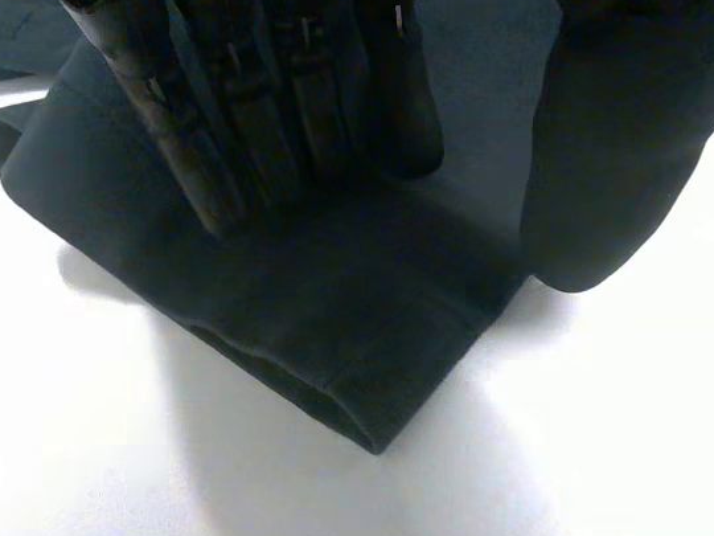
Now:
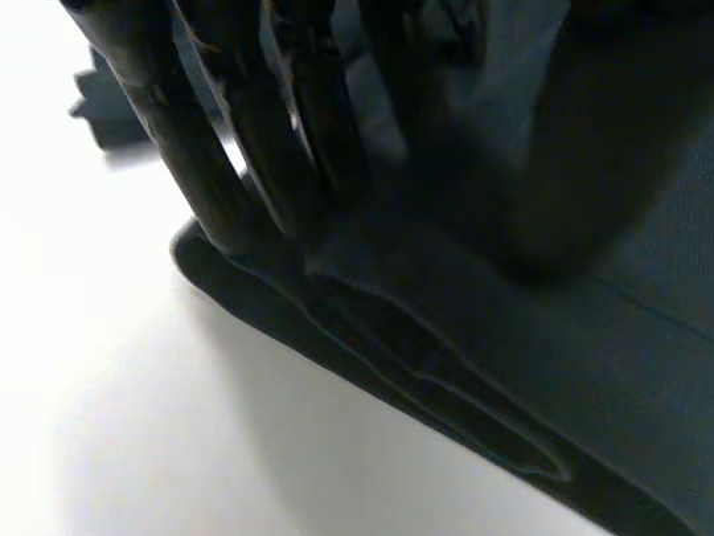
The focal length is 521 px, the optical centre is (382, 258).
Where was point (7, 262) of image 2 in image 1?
out of view
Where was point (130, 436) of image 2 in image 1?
[71, 442]
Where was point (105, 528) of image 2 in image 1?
out of view
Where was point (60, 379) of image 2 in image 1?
[8, 371]
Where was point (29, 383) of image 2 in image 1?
out of view
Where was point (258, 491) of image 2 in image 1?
[201, 522]
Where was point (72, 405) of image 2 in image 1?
[15, 401]
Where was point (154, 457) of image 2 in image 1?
[92, 469]
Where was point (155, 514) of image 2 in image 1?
out of view
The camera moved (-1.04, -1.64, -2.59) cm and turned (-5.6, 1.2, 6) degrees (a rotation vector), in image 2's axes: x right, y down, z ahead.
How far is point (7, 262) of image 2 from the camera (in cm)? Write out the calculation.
Same point in image 1: out of view, so can't triangulate
Estimated depth ≈ 35.3 cm
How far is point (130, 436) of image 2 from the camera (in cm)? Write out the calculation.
Same point in image 1: (71, 442)
Lens distortion: small
Corrected for the turn = (71, 442) rotated by (5.6, -1.2, -6) degrees = (84, 419)
Disparity in x = 84 − 130 = -46 px
Pixels from centre = 84 − 382 = -298 px
Depth = (focal length × move right − pixels from centre × move ahead) / disparity = (521 × (-1.04) − (-298) × (-2.59)) / (-46) = (-541.84 − 771.82) / (-46) = -1313.66 / (-46) = 28.6 cm
